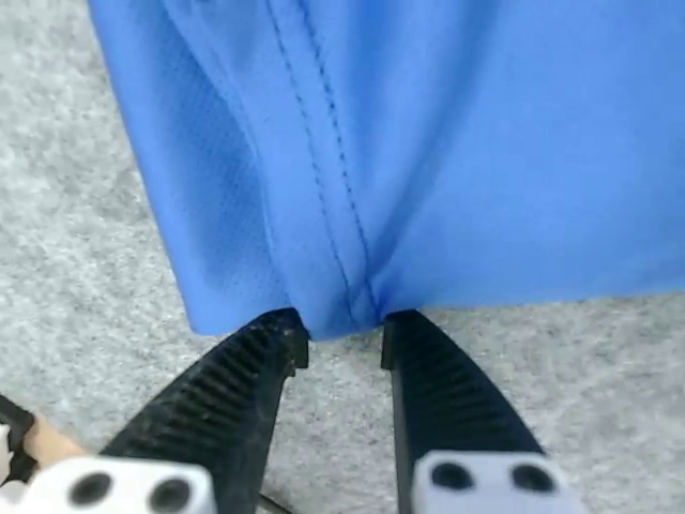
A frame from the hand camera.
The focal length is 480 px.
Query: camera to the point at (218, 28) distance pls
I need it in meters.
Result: 0.09 m
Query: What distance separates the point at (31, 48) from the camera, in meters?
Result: 0.10 m
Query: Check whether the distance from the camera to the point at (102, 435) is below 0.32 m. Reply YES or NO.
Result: YES
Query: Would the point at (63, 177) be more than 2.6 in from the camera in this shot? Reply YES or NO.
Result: YES
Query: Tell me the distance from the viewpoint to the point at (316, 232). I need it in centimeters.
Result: 11 cm
